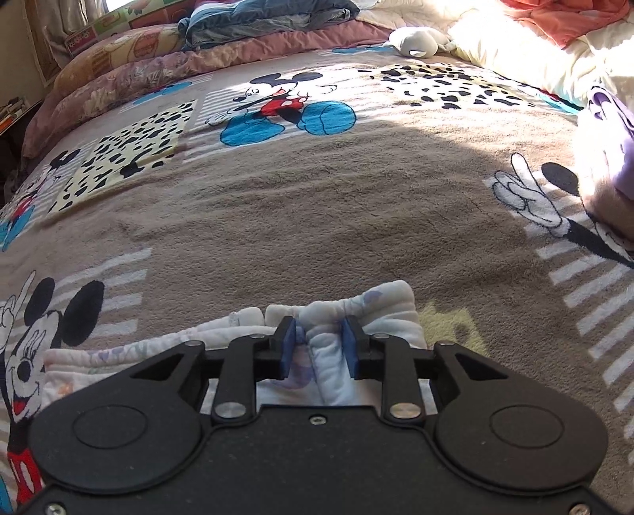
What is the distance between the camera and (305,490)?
0.040 meters

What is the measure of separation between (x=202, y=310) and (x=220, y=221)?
3.36 inches

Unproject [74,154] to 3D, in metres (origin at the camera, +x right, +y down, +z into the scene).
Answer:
(-0.600, -0.249, 0.507)

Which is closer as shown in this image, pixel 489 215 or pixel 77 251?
pixel 489 215

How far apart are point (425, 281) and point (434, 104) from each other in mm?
320

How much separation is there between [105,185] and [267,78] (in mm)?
407

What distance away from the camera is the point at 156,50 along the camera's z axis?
0.700 m

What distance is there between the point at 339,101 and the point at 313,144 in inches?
5.56

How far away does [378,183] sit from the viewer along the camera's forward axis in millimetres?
250

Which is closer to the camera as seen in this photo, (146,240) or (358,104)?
(146,240)

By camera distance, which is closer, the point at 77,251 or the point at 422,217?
the point at 422,217

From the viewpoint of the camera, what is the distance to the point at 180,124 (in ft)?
1.445

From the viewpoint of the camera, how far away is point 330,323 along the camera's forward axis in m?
0.139

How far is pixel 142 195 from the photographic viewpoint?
291 millimetres

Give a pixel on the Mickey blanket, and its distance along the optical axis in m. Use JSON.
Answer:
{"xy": [317, 206], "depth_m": 0.238}

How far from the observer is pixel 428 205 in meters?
0.226

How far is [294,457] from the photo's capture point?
4.8 cm

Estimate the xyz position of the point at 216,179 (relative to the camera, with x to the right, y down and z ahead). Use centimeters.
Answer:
(-10.6, -7.9, 28.8)
